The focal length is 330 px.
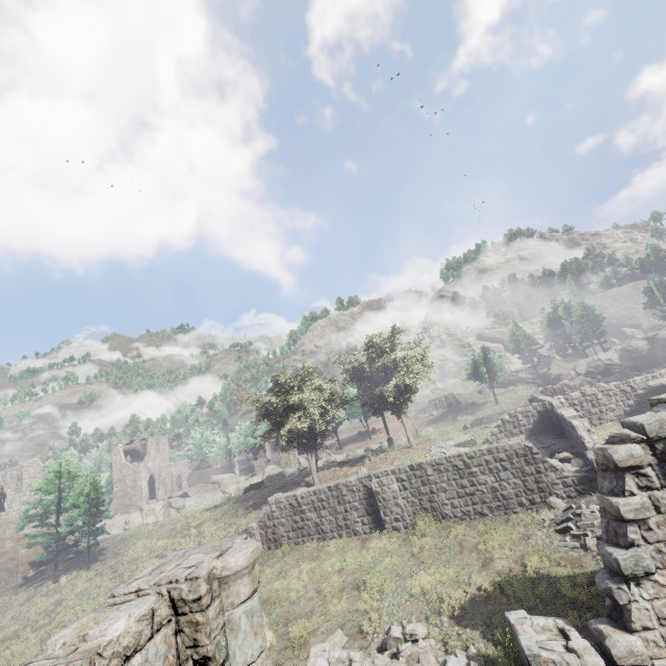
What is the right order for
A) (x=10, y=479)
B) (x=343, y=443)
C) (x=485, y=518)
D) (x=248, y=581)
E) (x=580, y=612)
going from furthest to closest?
(x=343, y=443) > (x=10, y=479) > (x=485, y=518) > (x=580, y=612) > (x=248, y=581)

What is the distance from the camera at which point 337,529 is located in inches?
738

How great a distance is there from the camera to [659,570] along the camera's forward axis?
22.7 ft

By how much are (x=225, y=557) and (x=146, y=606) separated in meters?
1.06

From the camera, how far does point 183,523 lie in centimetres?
3219

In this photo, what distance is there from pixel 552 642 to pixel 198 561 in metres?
8.12

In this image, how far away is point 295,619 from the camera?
1321 centimetres

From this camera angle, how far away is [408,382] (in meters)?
26.9

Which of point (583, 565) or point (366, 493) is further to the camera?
point (366, 493)

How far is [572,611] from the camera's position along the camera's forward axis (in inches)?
368

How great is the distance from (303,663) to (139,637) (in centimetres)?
1090

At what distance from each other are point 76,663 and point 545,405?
26747 mm

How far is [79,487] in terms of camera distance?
3019 centimetres

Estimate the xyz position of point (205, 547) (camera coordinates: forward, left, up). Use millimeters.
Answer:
(4934, 1889, -3184)

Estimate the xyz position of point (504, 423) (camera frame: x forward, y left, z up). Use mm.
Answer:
(24328, -12506, -6576)

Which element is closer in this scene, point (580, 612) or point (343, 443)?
point (580, 612)

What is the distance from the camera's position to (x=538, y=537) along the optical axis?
13.2m

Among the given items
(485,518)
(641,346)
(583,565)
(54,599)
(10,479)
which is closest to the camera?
(583,565)

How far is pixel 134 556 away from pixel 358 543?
22595 mm

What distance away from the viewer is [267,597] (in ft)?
51.0

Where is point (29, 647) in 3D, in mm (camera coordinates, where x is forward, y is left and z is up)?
(18844, 17165, -17813)

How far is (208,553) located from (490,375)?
52724 mm

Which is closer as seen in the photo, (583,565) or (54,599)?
(583,565)
